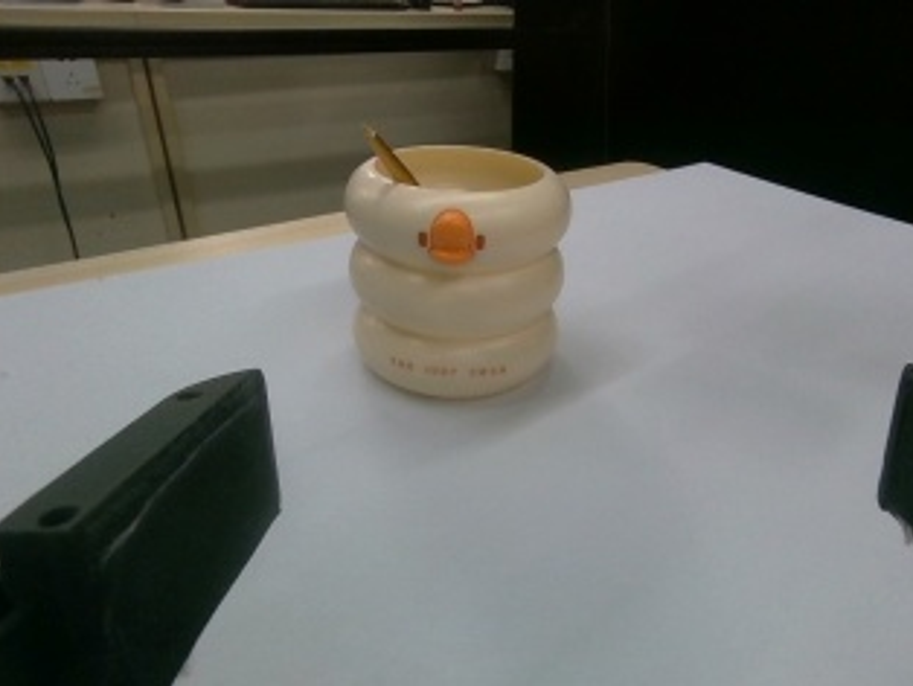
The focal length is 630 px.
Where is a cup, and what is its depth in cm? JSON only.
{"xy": [457, 268], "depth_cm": 25.7}
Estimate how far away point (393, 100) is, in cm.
161.2
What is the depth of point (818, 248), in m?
0.500
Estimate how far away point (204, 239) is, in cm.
49.8
